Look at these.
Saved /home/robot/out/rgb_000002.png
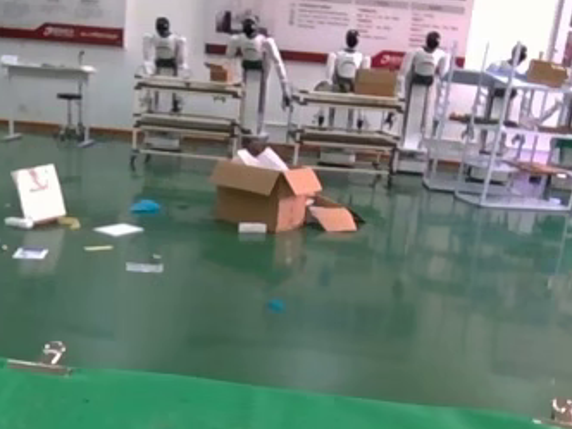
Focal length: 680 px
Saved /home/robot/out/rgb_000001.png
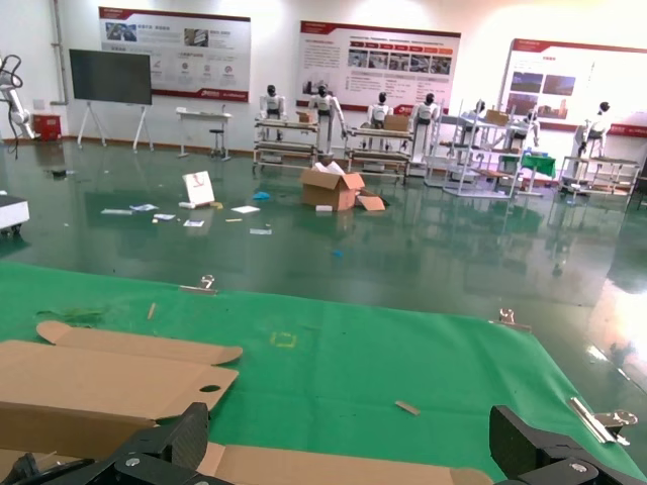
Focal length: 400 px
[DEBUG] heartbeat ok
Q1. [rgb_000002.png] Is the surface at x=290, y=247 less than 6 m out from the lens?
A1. yes

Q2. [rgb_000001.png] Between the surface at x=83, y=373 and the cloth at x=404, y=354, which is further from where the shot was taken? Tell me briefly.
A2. The more distant is the cloth at x=404, y=354.

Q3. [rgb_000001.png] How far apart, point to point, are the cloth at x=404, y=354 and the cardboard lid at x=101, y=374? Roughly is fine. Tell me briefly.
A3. Roughly 0.4 m in a straight line.

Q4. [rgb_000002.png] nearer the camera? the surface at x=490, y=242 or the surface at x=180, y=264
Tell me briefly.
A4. The surface at x=180, y=264.

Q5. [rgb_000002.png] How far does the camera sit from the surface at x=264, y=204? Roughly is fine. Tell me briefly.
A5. Roughly 4.3 m.

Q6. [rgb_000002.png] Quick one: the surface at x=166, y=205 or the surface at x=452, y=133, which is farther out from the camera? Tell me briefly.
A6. My answer is the surface at x=452, y=133.

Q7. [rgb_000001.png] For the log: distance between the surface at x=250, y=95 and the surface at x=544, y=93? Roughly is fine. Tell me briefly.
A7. I get 4.0 m.

